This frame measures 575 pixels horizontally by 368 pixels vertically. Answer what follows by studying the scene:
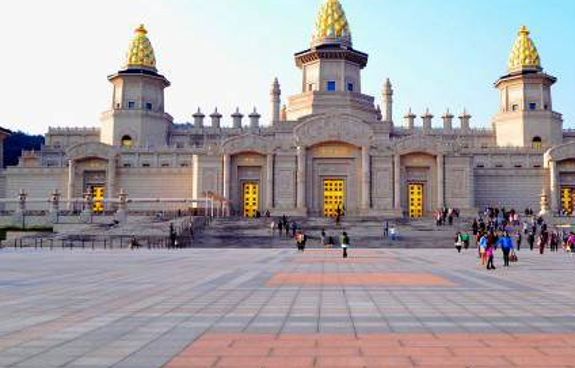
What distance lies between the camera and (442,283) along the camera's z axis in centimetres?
1526

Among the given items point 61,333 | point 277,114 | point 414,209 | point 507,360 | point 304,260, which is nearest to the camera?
point 507,360

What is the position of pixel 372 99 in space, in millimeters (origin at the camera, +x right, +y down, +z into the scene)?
(9099, -9008, 61196)

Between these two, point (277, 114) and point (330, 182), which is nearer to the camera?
point (330, 182)

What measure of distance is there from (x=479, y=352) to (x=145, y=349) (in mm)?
4204

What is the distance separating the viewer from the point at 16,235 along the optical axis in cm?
4106

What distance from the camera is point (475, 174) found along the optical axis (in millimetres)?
54922

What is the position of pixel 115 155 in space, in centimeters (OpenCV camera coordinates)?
(-1623, -272, 5627)

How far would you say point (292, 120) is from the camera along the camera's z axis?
2332 inches

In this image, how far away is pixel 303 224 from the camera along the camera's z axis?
43.5 m

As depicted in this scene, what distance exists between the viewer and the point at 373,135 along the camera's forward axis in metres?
53.0

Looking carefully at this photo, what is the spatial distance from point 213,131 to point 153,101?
24.1 ft

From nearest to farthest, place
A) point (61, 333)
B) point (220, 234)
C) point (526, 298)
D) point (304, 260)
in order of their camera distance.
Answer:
point (61, 333) → point (526, 298) → point (304, 260) → point (220, 234)

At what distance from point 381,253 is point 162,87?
43493 mm

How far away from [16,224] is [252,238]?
65.1ft

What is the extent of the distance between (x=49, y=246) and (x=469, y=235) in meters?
27.5

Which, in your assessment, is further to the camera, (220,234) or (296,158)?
(296,158)

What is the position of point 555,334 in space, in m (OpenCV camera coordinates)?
(3.88, 2.18, 8.13)

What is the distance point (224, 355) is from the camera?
280 inches

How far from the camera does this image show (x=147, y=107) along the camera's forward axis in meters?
64.6

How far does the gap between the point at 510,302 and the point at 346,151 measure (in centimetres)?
4010

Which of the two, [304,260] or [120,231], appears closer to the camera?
[304,260]

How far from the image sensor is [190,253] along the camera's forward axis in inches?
1161
